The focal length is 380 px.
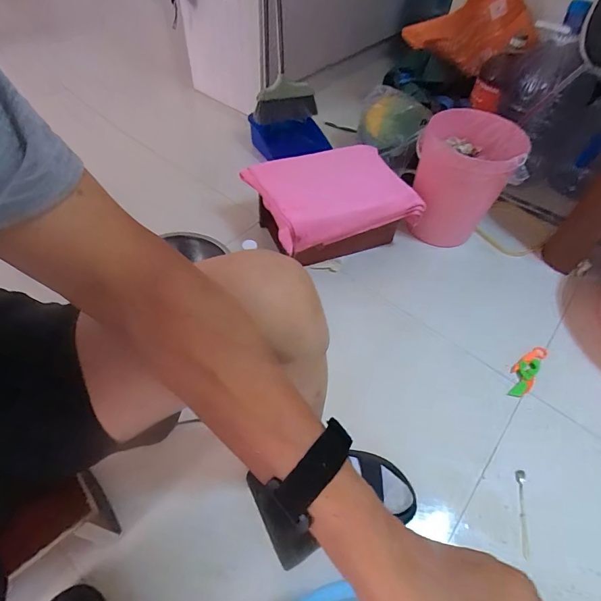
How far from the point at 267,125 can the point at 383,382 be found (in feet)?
2.89

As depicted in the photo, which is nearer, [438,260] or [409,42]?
[438,260]

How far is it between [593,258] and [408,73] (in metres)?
0.80

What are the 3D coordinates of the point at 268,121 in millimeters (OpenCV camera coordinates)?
(-107, -594, 1269)

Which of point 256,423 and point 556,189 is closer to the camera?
point 256,423

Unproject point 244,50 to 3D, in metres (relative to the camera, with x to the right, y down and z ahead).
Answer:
(-0.177, -0.791, 1.209)

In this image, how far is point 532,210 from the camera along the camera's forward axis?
51.91 inches

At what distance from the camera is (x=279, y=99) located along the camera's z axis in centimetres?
126.2

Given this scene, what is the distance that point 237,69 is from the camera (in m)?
1.28

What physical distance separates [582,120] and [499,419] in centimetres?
91.7

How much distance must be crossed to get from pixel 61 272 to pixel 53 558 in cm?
60.3

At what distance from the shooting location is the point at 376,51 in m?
1.40

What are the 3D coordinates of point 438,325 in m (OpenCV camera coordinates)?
(0.367, 0.065, 1.013)

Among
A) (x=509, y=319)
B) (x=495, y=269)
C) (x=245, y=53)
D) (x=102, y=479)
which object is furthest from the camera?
(x=245, y=53)

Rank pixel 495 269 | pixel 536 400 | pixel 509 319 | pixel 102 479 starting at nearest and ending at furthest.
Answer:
1. pixel 102 479
2. pixel 536 400
3. pixel 509 319
4. pixel 495 269

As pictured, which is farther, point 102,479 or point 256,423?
point 102,479

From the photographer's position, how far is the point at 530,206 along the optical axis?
131.0 cm

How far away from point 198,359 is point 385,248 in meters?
0.98

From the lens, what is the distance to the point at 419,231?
44.83 inches

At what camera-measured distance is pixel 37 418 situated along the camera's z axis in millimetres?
472

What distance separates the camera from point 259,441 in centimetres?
24.8

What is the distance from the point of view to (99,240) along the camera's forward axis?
25.4cm

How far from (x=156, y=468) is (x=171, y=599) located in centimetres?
21.0
